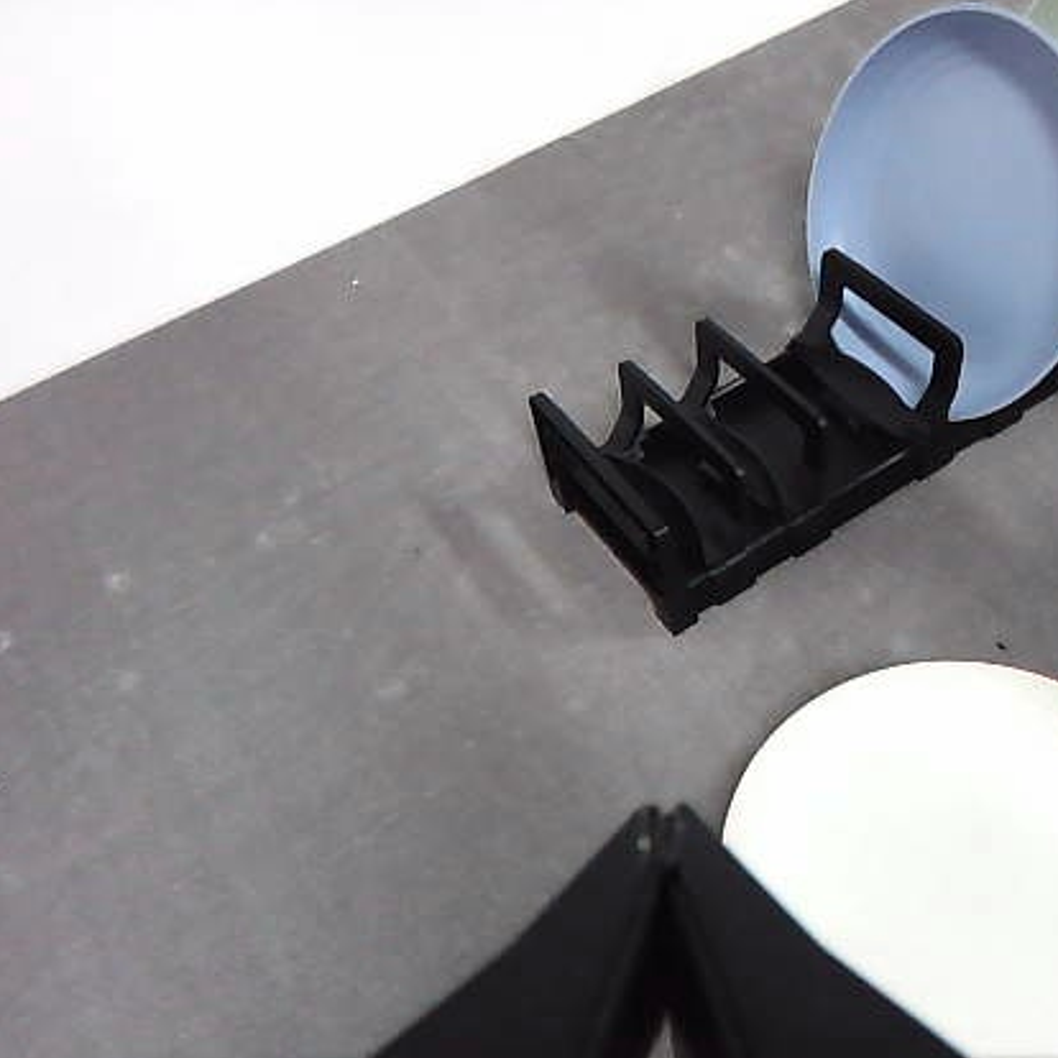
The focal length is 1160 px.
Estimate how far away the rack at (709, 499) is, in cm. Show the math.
Real span ≈ 12.7 cm
Edge pixels: (819, 283), (937, 472)
Apparent span = √((937 − 819)² + (472 − 283)²) = 223 px
Distance from the camera = focal length × real span / apparent span = 1160 × 12.7 / 223 = 66.1 cm
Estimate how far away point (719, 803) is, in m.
0.527
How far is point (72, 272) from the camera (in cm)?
73.2
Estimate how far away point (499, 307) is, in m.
0.758
